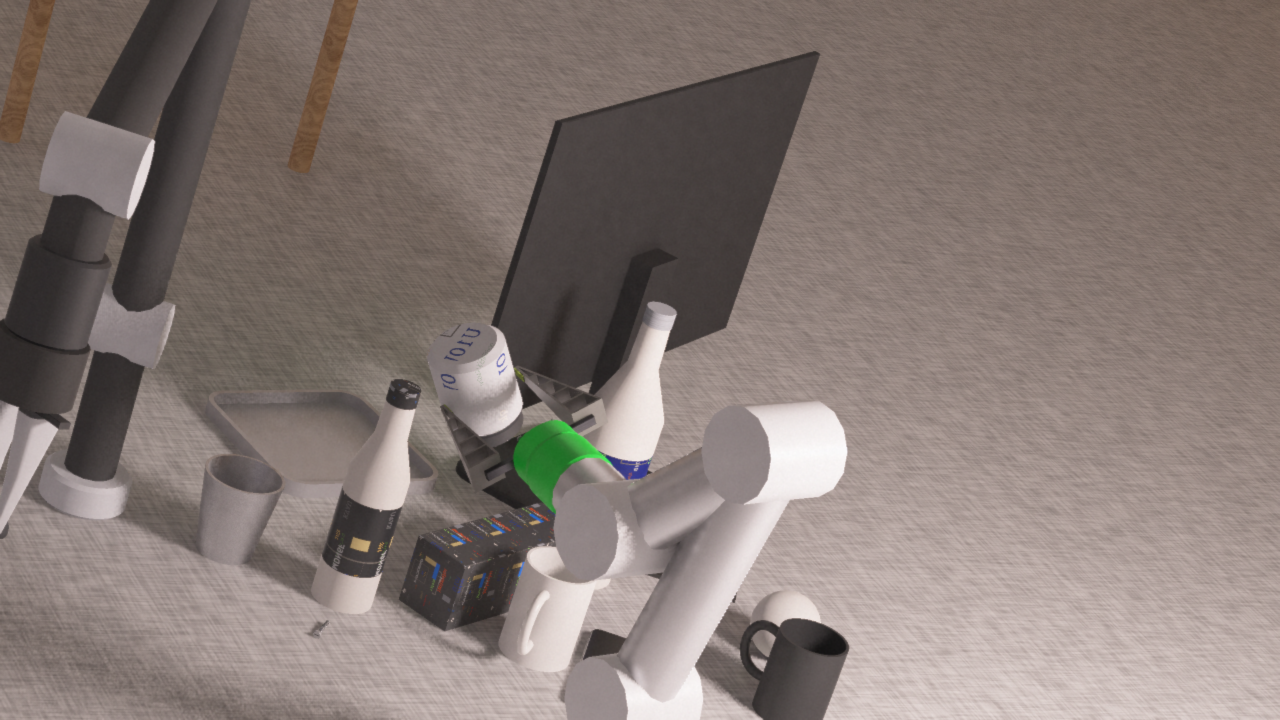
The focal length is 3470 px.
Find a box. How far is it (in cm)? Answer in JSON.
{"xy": [474, 566], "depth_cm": 331.2}
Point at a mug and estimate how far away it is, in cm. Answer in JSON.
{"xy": [545, 613], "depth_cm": 328.9}
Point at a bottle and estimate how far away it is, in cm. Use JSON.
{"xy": [368, 508], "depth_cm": 325.7}
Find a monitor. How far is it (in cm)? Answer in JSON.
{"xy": [642, 227], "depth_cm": 357.1}
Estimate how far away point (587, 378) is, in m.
3.626
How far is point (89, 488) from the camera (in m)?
3.298
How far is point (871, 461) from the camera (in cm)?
401.9
